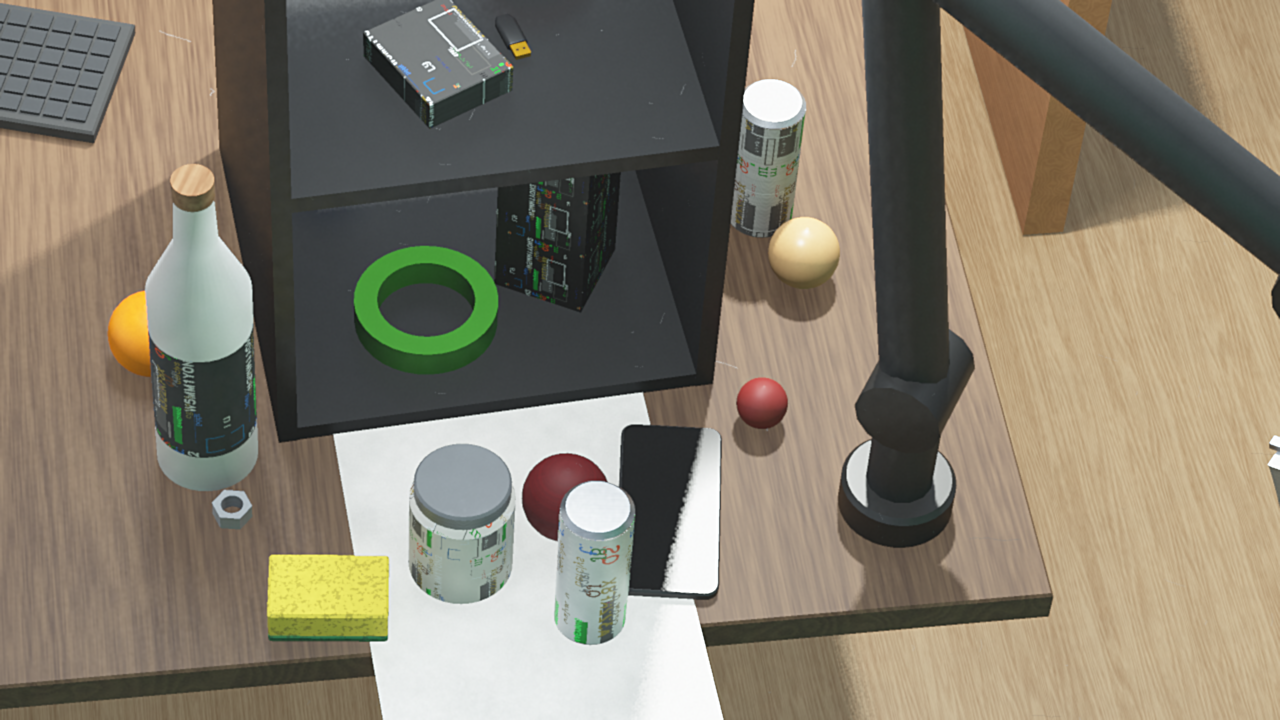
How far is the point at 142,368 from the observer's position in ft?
9.144

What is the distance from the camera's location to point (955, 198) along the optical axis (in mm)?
3952

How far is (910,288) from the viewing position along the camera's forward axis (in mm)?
2562

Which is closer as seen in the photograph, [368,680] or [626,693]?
[626,693]

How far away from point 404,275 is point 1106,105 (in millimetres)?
706

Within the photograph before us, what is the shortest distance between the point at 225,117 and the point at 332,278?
151mm

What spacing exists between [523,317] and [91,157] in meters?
0.390

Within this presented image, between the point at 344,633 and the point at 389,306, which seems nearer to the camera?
the point at 344,633

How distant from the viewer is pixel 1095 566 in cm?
363.9

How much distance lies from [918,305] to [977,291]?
1304mm

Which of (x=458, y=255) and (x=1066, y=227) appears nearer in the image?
(x=458, y=255)

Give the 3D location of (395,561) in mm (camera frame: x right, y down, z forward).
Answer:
(-181, 149, 2716)

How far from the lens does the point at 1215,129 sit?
2376 mm

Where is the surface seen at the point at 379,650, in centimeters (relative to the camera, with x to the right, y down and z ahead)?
(-18.9, 21.1, 266.4)

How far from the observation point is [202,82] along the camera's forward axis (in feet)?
9.925

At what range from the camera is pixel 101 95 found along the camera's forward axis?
9.809 ft

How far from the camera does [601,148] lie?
103.51 inches

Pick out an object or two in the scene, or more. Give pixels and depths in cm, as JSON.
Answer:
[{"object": "ball", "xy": [804, 253], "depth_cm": 287.2}, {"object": "bottle", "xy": [201, 346], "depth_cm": 262.3}]
